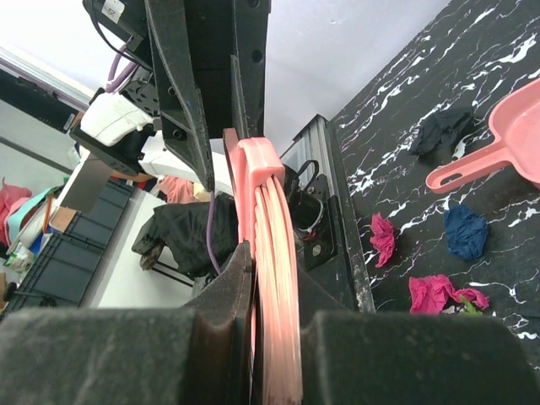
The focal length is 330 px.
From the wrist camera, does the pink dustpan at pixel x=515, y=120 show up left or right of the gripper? right
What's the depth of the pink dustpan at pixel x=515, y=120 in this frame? around 36.3 centimetres
